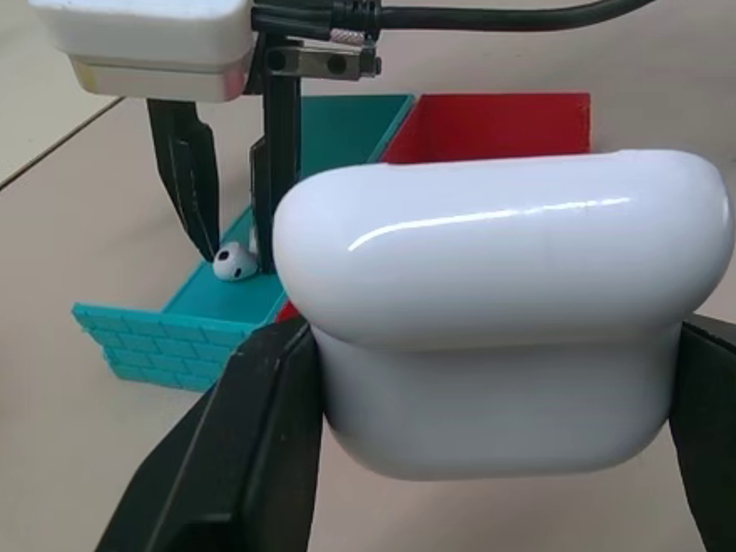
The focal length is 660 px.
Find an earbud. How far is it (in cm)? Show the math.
Position in the image: (233, 263)
Edge pixels: (214, 260), (256, 260)
Span in the image = 256 - 214 = 42 px
Actual span ≈ 1.5 cm
Distance from the camera = focal length · actual span / span in the image = 660 · 1.5 / 42 = 23.6 cm
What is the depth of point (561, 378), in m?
0.085
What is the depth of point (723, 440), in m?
0.078
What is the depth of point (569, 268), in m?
0.070
